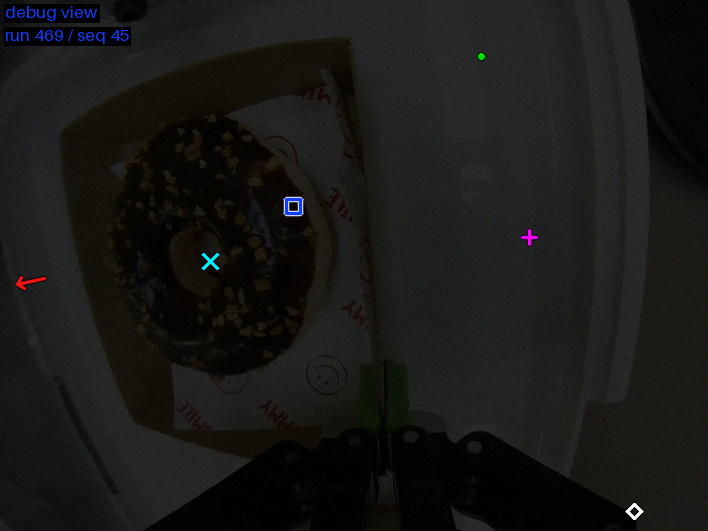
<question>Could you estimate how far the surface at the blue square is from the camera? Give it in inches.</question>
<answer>5</answer>
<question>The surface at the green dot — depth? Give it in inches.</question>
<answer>5</answer>
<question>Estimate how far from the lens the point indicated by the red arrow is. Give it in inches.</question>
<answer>7</answer>
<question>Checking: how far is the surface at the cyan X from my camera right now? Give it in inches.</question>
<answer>6</answer>
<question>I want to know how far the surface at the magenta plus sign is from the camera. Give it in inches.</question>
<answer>5</answer>
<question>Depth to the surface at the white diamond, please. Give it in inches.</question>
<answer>6</answer>
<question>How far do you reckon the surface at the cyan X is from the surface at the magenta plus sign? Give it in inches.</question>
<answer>5</answer>
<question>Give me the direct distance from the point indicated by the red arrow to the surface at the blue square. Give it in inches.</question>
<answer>8</answer>
